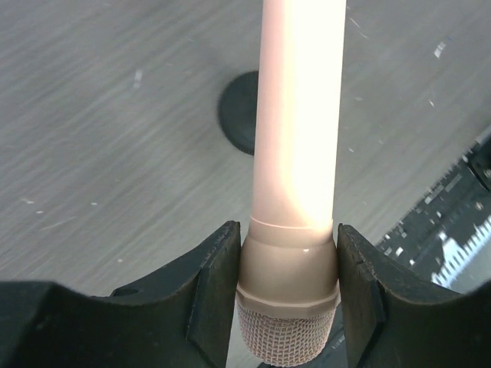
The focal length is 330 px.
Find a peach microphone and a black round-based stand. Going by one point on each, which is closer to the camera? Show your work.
Peach microphone: pixel (288, 287), depth ~ 12.4 cm
Black round-based stand: pixel (236, 106), depth ~ 41.7 cm
Comparison: 12.4 < 41.7
Closer to the camera: peach microphone
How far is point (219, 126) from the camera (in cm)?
42.8
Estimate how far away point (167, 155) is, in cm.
41.0
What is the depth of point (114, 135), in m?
0.395
